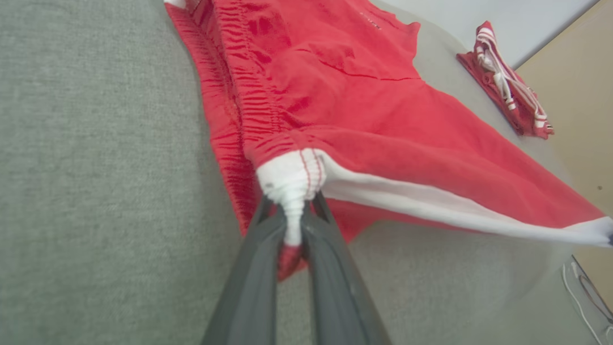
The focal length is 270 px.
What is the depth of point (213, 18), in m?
0.18
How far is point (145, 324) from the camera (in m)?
0.10
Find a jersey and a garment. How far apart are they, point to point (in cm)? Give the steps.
Jersey: at (508, 87), depth ≈ 38.8 cm
Garment: at (348, 99), depth ≈ 21.3 cm
Gap across the image ≈ 28.5 cm
Depth gap = 38.8 − 21.3 = 17.5 cm
Total distance = √(gap across the image² + depth gap²) = √(28.5² + 17.5²) = 33.4 cm
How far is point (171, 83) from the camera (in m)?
0.15
